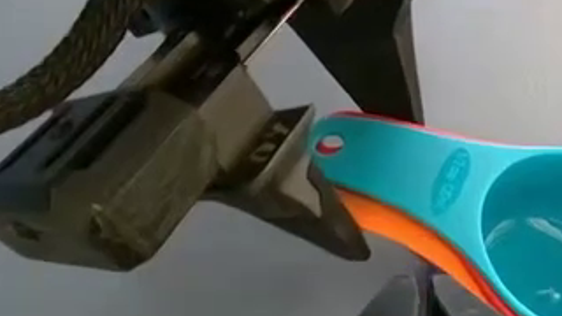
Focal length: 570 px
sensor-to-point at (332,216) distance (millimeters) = 191
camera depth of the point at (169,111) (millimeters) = 152
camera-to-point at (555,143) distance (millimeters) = 294
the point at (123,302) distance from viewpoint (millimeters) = 238
